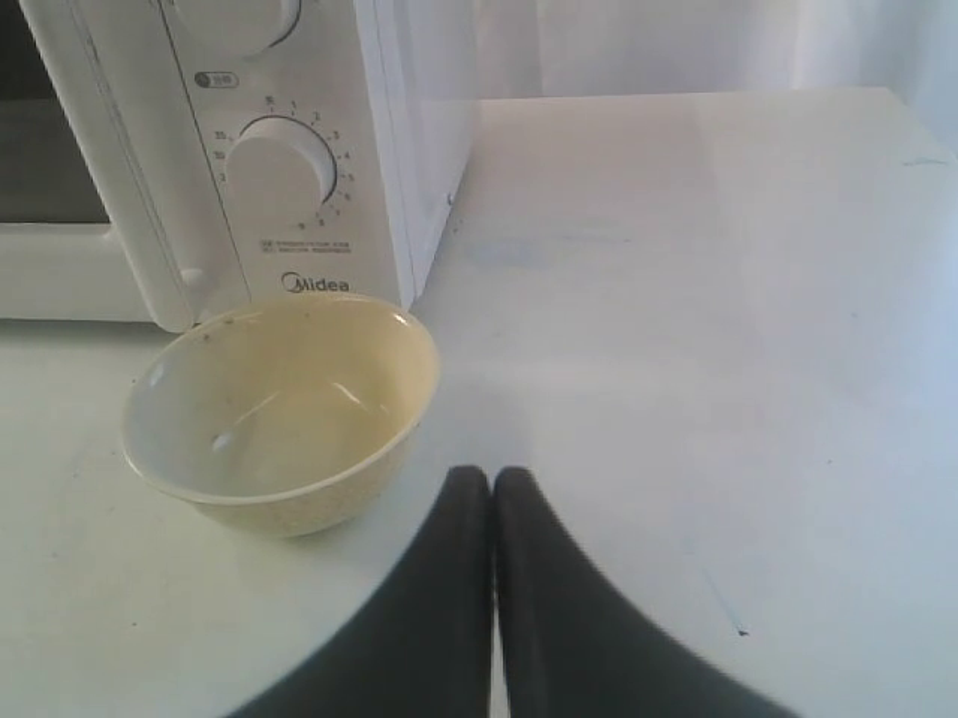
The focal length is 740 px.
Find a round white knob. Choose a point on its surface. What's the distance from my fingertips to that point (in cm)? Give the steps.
Where the fingertips would meet: pixel (486, 533), depth: about 12.0 cm
Round white knob: pixel (241, 29), depth: about 29.1 cm
Forward = object depth - fingertip depth = 29.1 - 12.0 = 17.1 cm
Right of the fingertips: about -9.4 cm
Down from the fingertips: about -15.0 cm
Total distance = sqrt(forward^2 + right^2 + down^2) = sqrt(17.1^2 + (-9.4)^2 + (-15.0)^2) = 24.6 cm
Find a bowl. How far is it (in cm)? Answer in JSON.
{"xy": [274, 418], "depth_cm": 35.7}
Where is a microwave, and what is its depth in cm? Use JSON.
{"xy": [211, 156], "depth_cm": 33.6}
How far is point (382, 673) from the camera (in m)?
0.06
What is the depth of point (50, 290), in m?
0.42
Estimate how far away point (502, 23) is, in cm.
72.9
